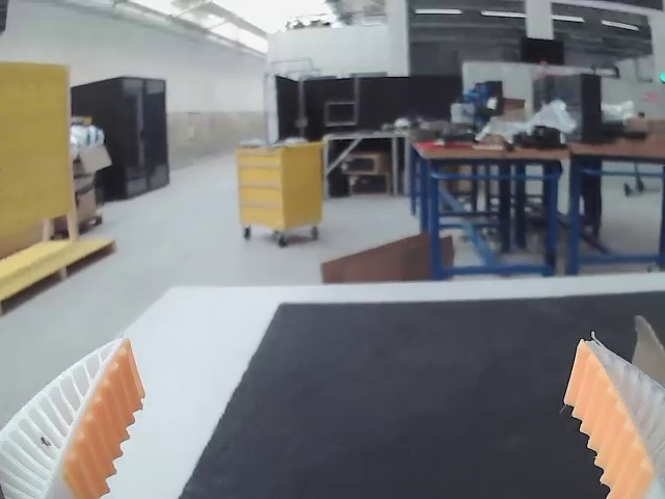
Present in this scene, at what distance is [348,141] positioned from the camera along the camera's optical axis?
742.8 centimetres

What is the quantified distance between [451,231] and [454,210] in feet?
2.322

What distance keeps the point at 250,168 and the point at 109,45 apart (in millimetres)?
3866

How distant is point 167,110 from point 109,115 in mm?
1468

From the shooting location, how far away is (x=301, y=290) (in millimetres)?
1083

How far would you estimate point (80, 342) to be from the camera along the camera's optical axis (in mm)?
2854

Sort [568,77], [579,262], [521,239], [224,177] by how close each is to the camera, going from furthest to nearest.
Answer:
1. [224,177]
2. [521,239]
3. [579,262]
4. [568,77]

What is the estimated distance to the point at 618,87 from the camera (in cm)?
556.3

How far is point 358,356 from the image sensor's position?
77.1cm

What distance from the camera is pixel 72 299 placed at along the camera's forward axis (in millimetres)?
3641

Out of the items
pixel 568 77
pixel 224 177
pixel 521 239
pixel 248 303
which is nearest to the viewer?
pixel 248 303

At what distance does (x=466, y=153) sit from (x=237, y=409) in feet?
8.023

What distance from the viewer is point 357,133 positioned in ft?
24.078

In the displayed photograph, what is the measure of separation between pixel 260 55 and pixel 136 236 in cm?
540.8

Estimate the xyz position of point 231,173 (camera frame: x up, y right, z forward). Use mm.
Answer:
(1419, -2085, 9144)

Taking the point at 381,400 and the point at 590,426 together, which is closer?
the point at 590,426

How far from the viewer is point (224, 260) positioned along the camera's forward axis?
4.555m

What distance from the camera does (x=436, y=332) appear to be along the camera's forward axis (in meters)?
0.843

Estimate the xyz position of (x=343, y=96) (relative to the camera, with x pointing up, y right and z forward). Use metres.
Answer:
(2.169, -0.200, 7.372)

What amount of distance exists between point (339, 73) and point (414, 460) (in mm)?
8167

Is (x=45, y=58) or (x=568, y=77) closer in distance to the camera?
(x=568, y=77)

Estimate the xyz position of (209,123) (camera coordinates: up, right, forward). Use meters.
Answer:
(2.245, -2.452, 8.949)

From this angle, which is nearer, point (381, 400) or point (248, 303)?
point (381, 400)
